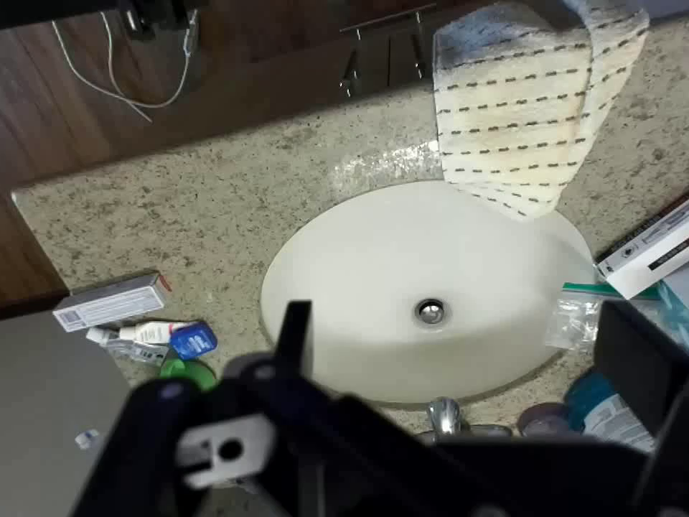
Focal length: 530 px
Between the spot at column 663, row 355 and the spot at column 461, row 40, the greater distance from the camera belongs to the spot at column 461, row 40.
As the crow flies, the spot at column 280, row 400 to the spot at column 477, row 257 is 64.6 cm.
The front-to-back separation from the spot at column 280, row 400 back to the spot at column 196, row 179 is 47.8 cm.
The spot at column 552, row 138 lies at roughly 50.1 cm from the camera.
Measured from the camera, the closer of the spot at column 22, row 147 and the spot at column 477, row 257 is the spot at column 477, row 257.
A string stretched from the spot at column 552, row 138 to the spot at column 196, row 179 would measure 37.2 cm.
